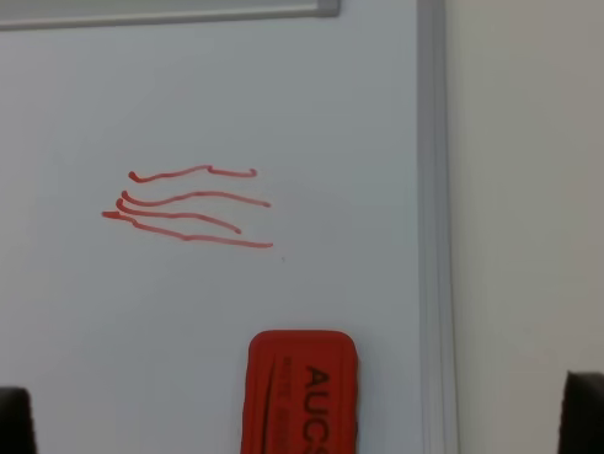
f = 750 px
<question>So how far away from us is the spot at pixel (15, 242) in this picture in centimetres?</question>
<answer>That's 47.1cm.</answer>
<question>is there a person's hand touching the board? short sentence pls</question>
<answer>No, there's no hand touching the board.</answer>
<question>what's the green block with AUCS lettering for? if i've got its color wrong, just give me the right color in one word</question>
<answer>Red</answer>
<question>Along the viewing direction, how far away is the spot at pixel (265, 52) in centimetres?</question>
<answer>About 51.0cm from the camera.</answer>
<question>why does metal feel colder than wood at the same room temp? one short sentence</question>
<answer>Metal conducts heat away from your skin faster than wood does.</answer>
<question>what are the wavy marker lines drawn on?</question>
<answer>The wavy lines are drawn on the whiteboard.</answer>
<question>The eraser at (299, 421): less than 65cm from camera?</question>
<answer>yes</answer>
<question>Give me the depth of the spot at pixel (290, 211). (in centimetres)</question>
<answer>The depth is 46.2cm.</answer>
